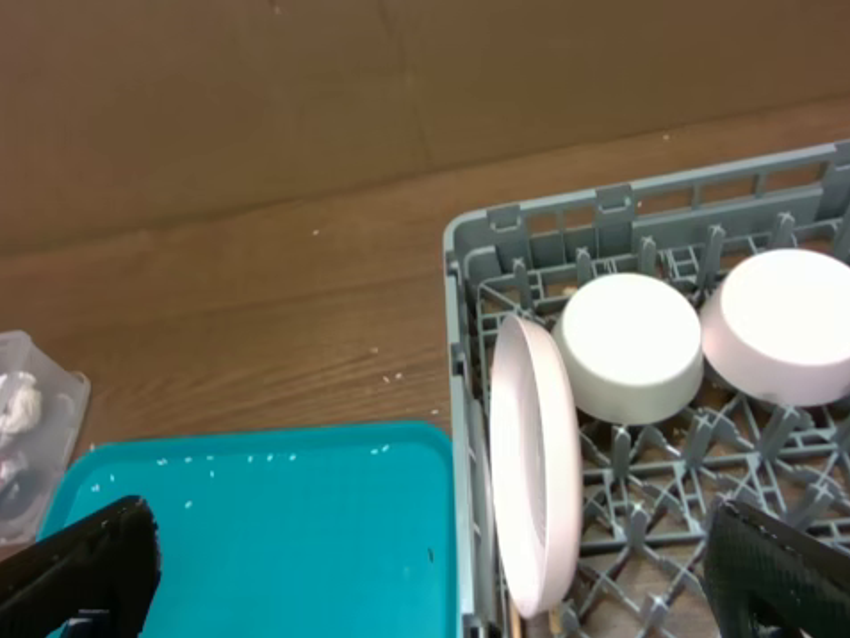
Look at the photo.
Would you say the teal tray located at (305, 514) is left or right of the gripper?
left
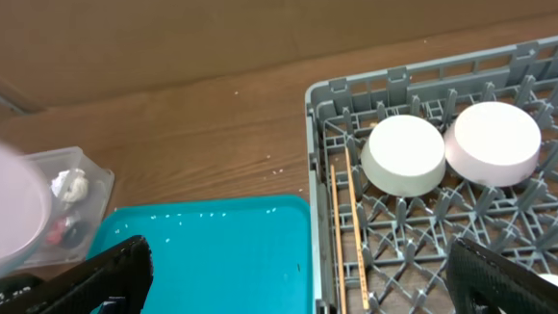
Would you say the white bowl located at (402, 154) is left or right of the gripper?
right
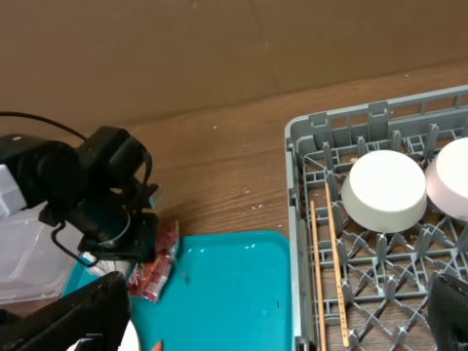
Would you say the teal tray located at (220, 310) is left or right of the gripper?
left
